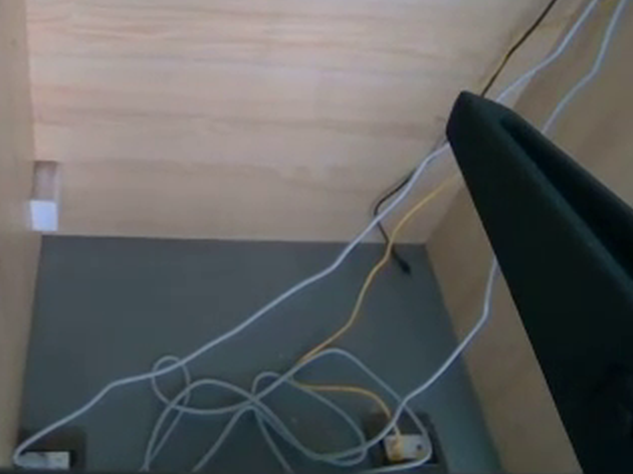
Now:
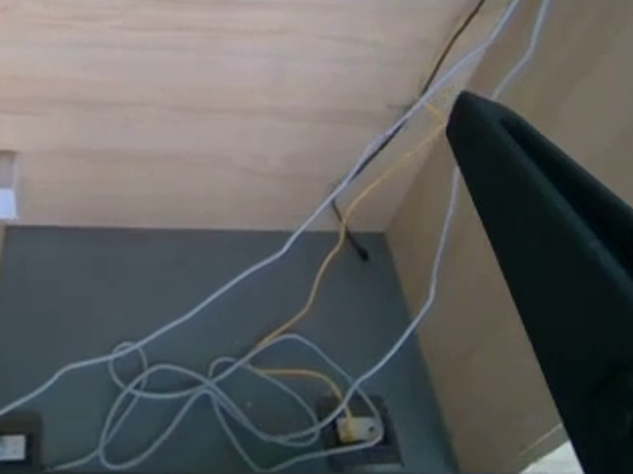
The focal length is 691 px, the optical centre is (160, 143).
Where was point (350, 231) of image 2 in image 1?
[394, 244]
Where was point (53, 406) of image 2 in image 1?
[97, 423]
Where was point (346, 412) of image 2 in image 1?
[395, 431]
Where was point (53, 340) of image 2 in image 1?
[94, 354]
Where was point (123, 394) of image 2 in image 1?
[167, 410]
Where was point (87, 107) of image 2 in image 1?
[132, 119]
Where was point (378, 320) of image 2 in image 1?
[423, 335]
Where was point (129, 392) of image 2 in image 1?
[173, 408]
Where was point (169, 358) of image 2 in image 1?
[213, 373]
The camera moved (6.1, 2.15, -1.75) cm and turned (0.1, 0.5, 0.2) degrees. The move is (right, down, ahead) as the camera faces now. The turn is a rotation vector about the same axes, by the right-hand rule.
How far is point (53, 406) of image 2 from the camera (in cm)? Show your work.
Same point in image 1: (97, 423)
Lens distortion: small
With the camera's turn undone = (97, 423) rotated by (-0.1, -0.5, -0.2) degrees = (92, 425)
Parallax in x = 92 - 53 = 39 px
Pixels from centre = 92 - 160 = -68 px
Depth = (focal length * move right - pixels from centre * move ahead) / parallax = (691 * 6.1 - (-68) * (-1.75)) / 39 = (4215.1 - 119) / 39 = 4096.1 / 39 = 105.0 cm
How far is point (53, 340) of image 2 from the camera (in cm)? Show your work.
Same point in image 1: (94, 354)
Lens distortion: small
With the camera's turn undone = (94, 354) rotated by (-0.1, -0.5, -0.2) degrees = (89, 356)
Parallax in x = 89 - 53 = 36 px
Pixels from centre = 89 - 160 = -71 px
Depth = (focal length * move right - pixels from centre * move ahead) / parallax = (691 * 6.1 - (-71) * (-1.75)) / 36 = (4215.1 - 124.25) / 36 = 4090.85 / 36 = 113.6 cm
